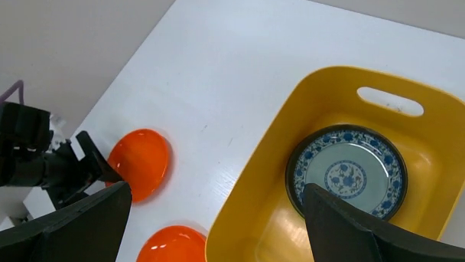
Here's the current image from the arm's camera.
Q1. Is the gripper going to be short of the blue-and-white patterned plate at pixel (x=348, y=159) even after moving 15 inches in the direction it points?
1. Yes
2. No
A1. 2. No

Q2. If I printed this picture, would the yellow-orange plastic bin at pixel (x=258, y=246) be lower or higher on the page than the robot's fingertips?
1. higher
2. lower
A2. 2. lower

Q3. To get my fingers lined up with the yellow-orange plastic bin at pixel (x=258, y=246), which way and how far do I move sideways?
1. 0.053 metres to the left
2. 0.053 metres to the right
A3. 2. 0.053 metres to the right

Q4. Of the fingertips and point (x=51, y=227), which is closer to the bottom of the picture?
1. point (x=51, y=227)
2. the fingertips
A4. 1. point (x=51, y=227)

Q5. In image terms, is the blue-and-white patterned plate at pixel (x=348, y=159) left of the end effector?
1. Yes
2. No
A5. 2. No

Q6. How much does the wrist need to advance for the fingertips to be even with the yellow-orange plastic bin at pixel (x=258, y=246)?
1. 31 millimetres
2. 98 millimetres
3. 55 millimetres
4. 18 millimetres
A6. 2. 98 millimetres

